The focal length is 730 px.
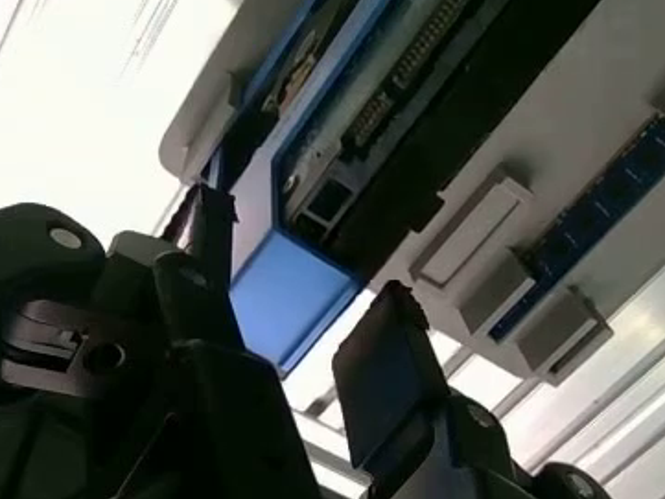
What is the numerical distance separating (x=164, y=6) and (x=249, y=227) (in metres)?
0.15

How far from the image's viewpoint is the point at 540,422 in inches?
15.06

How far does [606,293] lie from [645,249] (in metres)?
0.03

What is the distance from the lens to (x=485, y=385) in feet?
1.21

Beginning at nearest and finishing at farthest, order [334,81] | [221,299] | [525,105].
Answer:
[221,299] → [334,81] → [525,105]

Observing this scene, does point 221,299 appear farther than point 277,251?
No

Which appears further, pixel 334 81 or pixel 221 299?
pixel 334 81

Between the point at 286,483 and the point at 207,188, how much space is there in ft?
0.28

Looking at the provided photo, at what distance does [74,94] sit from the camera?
0.29 meters

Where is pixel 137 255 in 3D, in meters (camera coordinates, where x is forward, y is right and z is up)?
(0.114, -0.031, -0.001)

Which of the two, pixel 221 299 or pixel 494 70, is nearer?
pixel 221 299

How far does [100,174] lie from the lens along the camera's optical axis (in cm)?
30.1

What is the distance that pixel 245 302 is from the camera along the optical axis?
150mm

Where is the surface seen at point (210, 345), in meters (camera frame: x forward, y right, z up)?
(0.092, -0.016, -0.012)

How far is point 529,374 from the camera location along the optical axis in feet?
1.16

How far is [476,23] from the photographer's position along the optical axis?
0.437 feet

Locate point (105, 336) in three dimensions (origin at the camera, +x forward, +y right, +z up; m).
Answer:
(0.099, -0.032, -0.012)

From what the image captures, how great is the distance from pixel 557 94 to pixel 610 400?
0.554 ft

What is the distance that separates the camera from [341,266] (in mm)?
150

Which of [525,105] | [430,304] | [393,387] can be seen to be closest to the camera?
[393,387]

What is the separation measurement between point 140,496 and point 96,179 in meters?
0.25

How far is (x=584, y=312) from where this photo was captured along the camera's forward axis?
324 mm

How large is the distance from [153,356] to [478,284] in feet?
0.79
